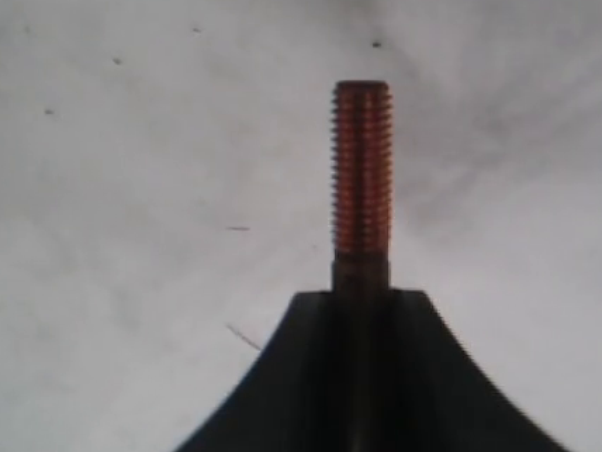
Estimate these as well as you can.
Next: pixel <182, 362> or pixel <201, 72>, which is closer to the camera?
pixel <201, 72>
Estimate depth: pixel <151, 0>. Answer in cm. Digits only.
14
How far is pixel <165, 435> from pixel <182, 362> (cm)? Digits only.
5
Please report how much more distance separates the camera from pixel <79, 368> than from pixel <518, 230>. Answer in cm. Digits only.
10
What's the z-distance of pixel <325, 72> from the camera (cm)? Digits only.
14
